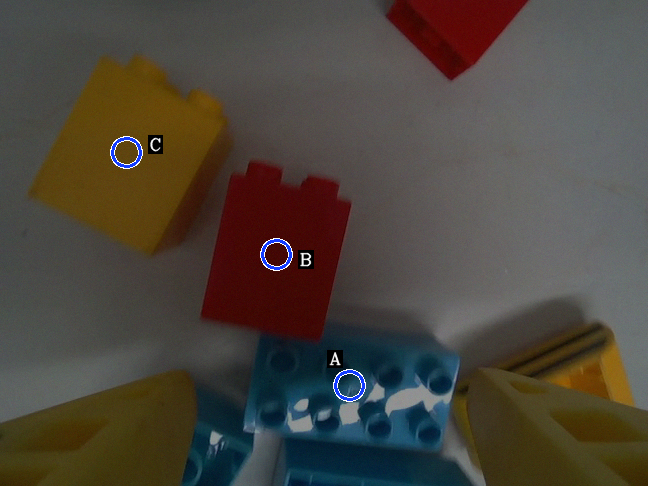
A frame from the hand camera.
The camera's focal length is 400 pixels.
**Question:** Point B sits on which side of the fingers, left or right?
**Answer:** Left, I think.

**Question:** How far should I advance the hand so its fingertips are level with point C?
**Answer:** Estimated 0.025 metres.

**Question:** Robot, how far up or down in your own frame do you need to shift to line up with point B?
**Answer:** Shift 0.025 metres up to line up.

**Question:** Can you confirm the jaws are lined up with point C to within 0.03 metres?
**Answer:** No

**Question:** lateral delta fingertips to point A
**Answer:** Should be 0.006 metres to the right.

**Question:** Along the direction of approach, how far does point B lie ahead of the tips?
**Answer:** Around 0.021 metres forward.

